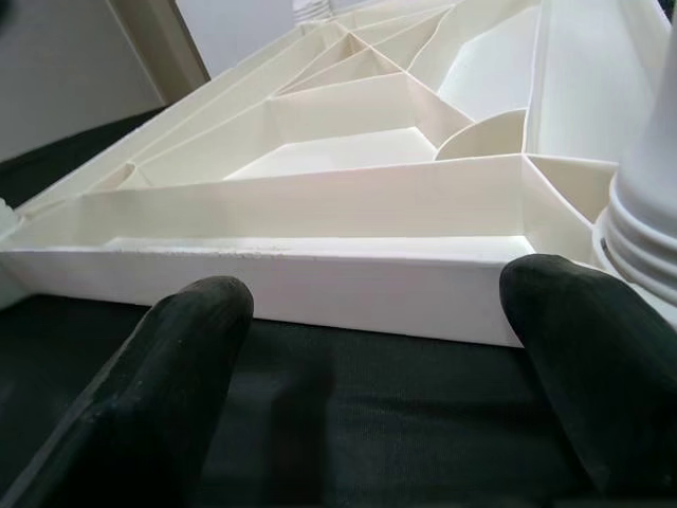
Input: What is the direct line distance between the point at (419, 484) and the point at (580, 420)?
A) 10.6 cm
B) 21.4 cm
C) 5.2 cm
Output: C)
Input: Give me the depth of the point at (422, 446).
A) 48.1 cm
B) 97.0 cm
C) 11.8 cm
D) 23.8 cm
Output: C)
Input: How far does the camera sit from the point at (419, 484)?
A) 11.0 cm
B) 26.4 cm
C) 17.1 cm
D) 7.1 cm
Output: A)
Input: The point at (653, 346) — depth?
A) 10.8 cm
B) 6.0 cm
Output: B)
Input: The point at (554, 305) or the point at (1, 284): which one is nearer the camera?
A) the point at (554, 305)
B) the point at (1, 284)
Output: A)
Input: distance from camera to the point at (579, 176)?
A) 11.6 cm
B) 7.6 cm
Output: A)
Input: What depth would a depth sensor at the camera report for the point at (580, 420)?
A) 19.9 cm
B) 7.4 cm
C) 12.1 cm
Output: B)
